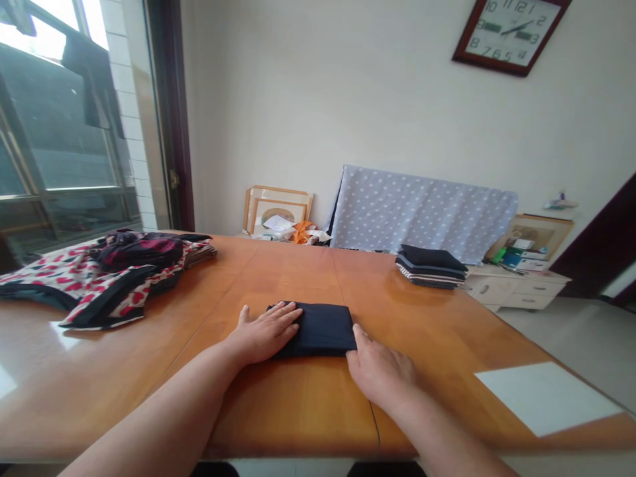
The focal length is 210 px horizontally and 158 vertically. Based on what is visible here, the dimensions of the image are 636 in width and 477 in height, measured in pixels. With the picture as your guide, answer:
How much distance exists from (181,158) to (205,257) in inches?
39.24

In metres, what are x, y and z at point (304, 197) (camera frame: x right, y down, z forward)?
(-0.103, -0.416, 1.641)

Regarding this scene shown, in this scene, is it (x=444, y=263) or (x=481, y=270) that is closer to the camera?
(x=444, y=263)

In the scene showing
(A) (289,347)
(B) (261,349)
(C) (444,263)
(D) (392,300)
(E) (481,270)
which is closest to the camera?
(B) (261,349)

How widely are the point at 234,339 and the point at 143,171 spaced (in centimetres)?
151.6

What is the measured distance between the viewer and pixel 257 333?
0.327 metres

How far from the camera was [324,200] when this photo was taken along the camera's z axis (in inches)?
66.60

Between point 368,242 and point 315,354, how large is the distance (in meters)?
1.327

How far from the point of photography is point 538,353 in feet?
1.462

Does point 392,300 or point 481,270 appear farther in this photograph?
point 481,270

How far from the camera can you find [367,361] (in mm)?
302

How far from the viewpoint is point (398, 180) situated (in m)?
1.394

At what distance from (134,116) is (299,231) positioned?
3.812ft

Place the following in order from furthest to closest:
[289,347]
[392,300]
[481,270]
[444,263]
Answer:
[481,270] > [444,263] > [392,300] > [289,347]

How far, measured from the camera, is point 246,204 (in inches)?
64.75

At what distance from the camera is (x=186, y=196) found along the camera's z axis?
139.2 centimetres

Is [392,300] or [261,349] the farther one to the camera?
[392,300]

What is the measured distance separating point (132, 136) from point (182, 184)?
14.45 inches

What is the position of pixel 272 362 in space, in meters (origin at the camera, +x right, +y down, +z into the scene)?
(-0.072, 0.261, 0.327)

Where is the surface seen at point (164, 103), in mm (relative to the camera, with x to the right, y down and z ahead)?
(-775, -904, 1127)

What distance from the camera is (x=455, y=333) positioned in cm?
46.6

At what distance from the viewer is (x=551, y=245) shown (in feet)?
6.464

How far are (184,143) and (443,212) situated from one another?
5.777ft
